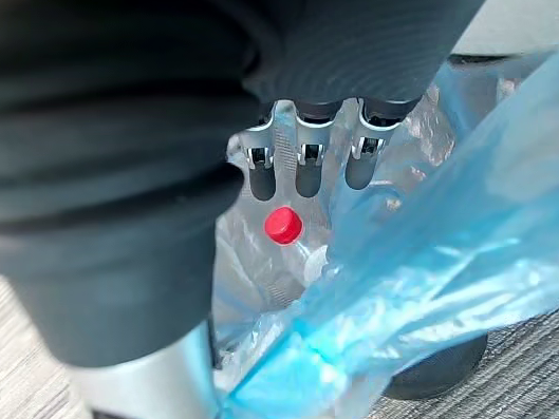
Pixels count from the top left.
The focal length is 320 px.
Quick one: depth of point (371, 164)? A rough figure will do. Spell it out. -> seventeen centimetres
Quick one: depth of point (454, 190)? A rough figure will do. Spell it out. -> thirteen centimetres
Quick one: depth of point (163, 50)? A rough figure will do. Spell it out. -> five centimetres
